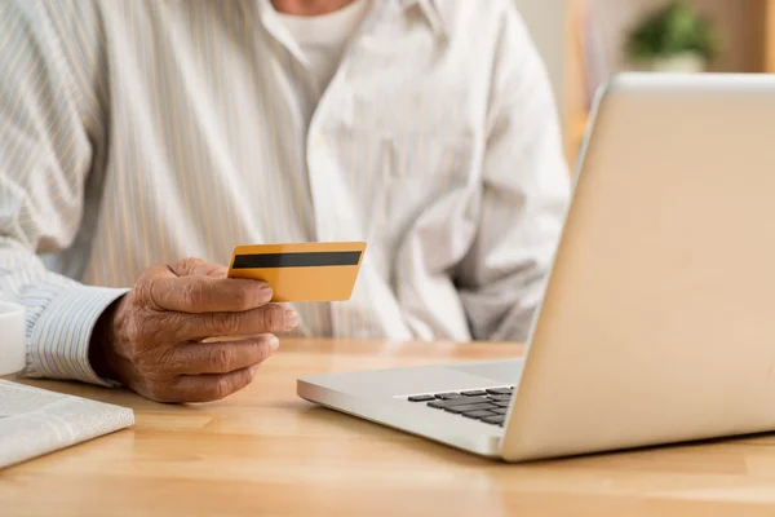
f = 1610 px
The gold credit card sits 1.032m from the camera.
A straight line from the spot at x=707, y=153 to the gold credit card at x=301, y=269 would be 0.284m long.
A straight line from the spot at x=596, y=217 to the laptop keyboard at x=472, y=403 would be 0.199m long.
